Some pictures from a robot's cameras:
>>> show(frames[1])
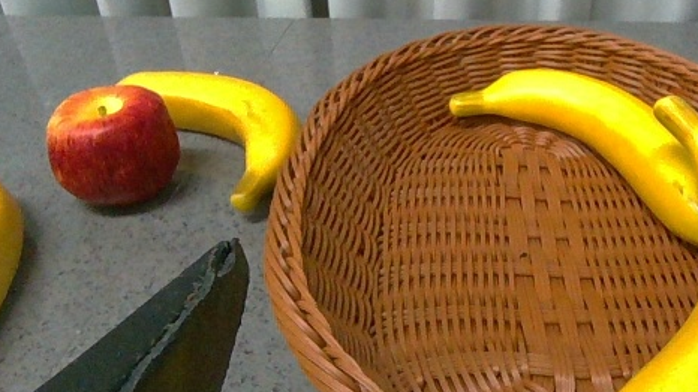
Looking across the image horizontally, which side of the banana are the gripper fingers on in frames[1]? right
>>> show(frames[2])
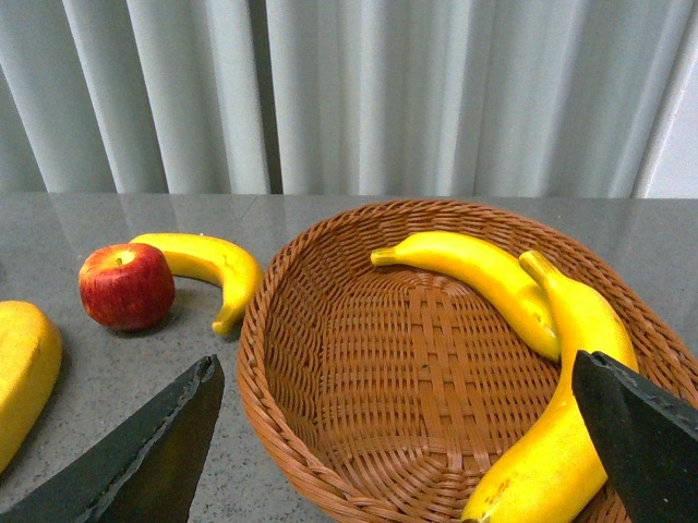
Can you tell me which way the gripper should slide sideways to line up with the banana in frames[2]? left
